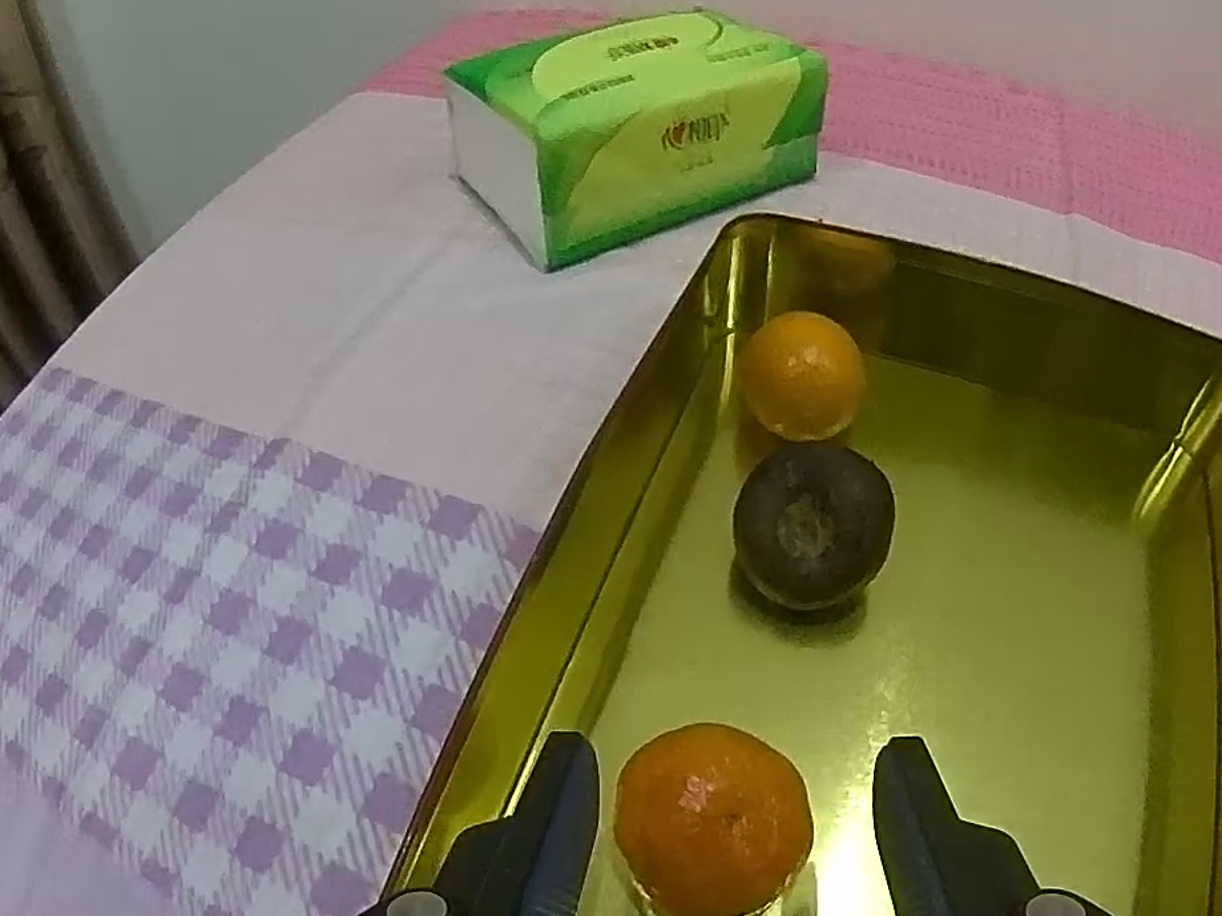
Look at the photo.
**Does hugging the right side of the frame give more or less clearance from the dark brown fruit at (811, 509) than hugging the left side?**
less

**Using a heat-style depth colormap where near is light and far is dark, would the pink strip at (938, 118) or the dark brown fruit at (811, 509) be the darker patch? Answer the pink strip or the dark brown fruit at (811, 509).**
the pink strip

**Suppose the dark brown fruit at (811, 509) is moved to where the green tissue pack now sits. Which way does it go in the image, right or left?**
left

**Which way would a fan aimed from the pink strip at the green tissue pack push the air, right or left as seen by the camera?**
left

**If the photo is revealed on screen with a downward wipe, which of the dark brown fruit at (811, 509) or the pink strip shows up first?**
the pink strip

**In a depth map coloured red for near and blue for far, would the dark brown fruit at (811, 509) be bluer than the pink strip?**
no

